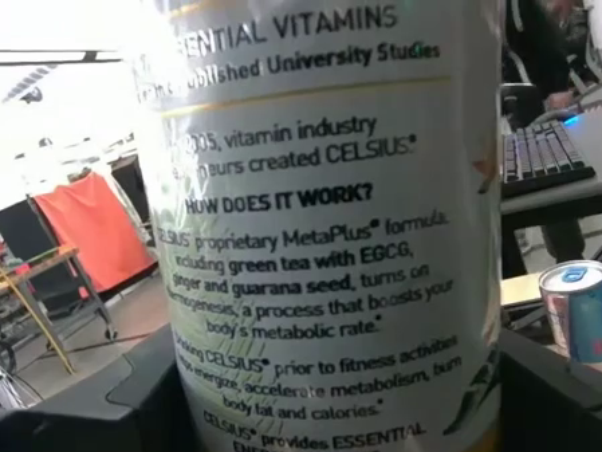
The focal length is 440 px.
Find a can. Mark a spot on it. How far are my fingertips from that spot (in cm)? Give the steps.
Where the fingertips would meet: at (333, 321), depth ≈ 11.0 cm
Can: at (323, 242), depth ≈ 5.6 cm
Ahead = object depth − fingertip depth = 5.6 − 11.0 = -5.4 cm
Right of the fingertips ≈ -0.6 cm
Down from the fingertips ≈ -1.9 cm
Straight-line distance = √(ahead² + right² + down²) = √((-5.4)² + (-0.6)² + (-1.9)²) = 5.8 cm
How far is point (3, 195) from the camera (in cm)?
448.3
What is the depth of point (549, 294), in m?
0.357
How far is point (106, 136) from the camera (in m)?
5.191
